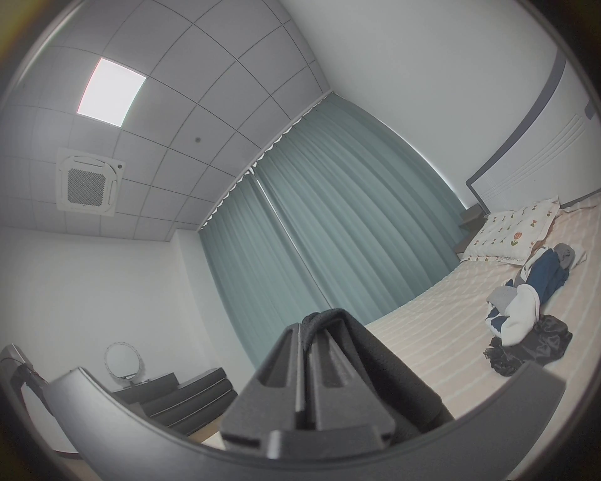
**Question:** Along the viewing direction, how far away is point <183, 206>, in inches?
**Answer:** about 88.2 inches

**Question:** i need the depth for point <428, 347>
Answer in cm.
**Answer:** about 47.5 centimeters

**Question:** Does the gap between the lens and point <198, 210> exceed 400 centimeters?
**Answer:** no

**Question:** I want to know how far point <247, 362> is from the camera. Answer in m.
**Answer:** about 2.073 meters

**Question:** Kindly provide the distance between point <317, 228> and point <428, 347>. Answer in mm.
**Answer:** about 1470 millimeters

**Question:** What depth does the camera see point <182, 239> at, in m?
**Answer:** about 2.511 meters

